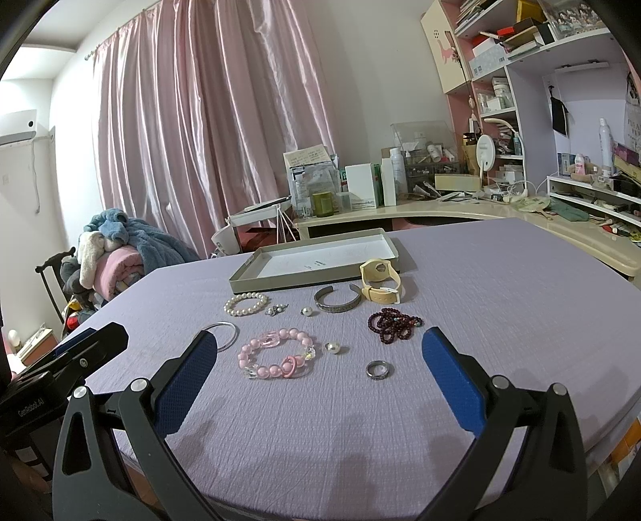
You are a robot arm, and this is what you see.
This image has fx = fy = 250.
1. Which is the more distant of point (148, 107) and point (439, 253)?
point (148, 107)
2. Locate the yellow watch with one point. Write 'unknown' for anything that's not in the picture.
(379, 280)
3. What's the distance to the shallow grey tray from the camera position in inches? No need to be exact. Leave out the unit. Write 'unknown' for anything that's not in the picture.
16
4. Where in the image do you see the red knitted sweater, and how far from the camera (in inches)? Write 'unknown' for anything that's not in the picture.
unknown
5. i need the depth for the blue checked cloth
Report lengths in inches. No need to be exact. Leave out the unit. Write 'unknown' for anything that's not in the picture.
unknown
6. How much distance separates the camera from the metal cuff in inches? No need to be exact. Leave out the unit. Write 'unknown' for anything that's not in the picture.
13
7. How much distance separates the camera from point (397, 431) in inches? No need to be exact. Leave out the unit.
6
